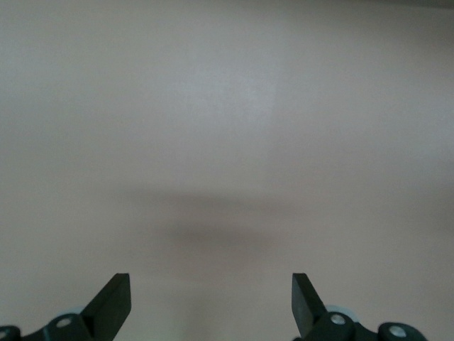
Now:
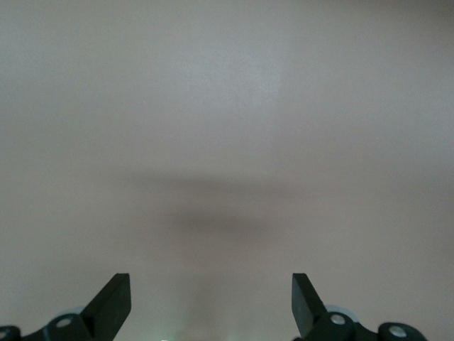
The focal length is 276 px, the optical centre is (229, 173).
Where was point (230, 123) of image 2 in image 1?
[226, 140]
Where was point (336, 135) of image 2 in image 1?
[328, 152]
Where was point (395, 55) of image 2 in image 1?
[382, 77]
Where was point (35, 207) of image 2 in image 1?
[34, 221]
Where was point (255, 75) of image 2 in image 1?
[250, 95]
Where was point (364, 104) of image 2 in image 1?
[353, 123]
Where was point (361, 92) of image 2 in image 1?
[350, 112]
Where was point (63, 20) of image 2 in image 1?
[69, 43]
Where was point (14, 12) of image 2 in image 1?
[23, 36]
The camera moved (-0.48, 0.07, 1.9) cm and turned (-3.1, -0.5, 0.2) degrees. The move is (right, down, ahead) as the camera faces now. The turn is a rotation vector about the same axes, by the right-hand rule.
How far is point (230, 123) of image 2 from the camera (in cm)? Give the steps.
In image 1: (226, 140)
Lens distortion: small
Without the rotation = (226, 140) rotated by (3.1, 0.5, -0.2) degrees = (228, 125)
Shift in x = 228 - 230 = -2 px, too small to triangulate
Depth by eye: about 56.8 cm
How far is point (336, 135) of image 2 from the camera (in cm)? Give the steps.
In image 1: (328, 152)
Lens distortion: small
Without the rotation = (328, 152) rotated by (3.1, 0.5, -0.2) degrees = (331, 136)
Shift in x = 331 - 336 = -5 px, too small to triangulate
Depth by eye: about 57.5 cm
